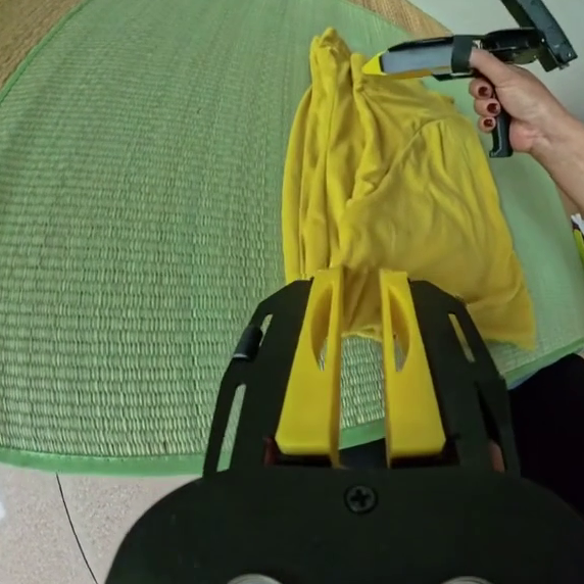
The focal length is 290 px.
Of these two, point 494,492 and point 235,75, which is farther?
point 235,75

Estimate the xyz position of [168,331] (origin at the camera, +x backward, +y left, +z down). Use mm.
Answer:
(-231, 102, 32)

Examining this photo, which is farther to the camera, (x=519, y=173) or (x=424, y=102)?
(x=519, y=173)

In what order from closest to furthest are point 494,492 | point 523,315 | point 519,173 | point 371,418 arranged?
1. point 494,492
2. point 371,418
3. point 523,315
4. point 519,173

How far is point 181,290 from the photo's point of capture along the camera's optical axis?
243 mm

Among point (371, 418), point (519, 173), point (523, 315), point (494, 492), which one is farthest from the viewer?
point (519, 173)

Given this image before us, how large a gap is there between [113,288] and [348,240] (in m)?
0.216

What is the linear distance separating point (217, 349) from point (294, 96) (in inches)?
13.42

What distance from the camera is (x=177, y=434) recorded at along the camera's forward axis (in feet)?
0.685

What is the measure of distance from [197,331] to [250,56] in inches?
15.13

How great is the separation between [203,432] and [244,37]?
51.7 cm

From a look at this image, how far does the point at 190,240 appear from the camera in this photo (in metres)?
0.258

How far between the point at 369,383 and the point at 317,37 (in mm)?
527

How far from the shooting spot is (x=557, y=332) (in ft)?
1.474

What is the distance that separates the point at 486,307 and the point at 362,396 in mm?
224

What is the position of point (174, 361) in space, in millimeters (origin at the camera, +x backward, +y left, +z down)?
(-225, 97, 56)

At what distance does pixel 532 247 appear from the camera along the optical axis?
0.484 metres

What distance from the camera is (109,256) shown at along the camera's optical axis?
8.88 inches

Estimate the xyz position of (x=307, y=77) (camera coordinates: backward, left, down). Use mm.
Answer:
(-369, -7, -326)

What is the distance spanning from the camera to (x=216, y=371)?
0.235 metres

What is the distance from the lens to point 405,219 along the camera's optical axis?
313 mm

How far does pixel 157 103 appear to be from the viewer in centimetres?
27.3
